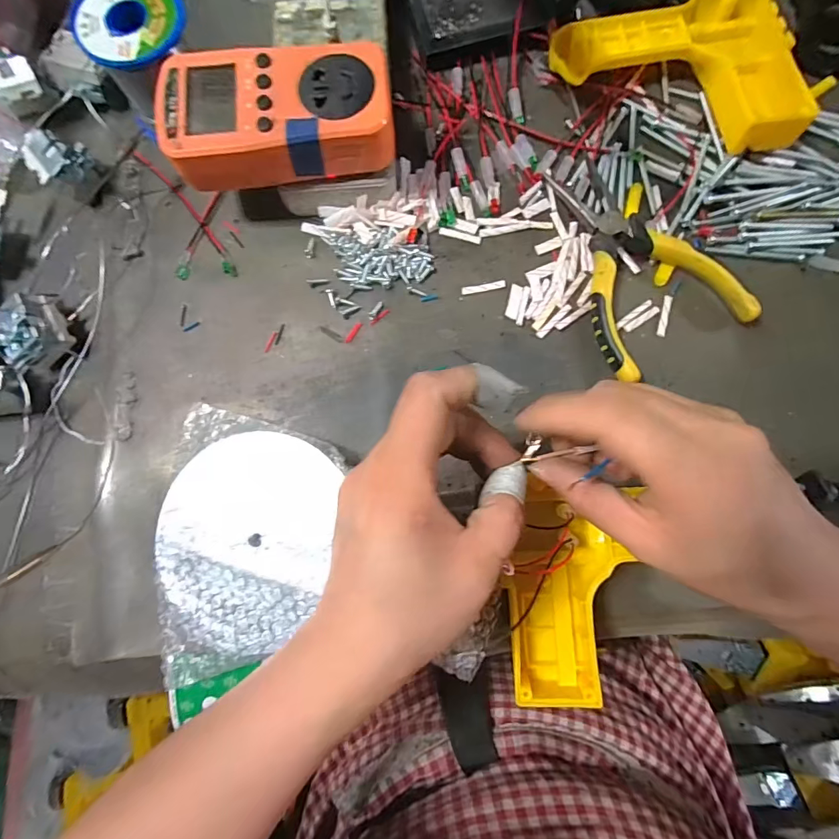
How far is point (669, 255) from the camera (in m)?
0.265
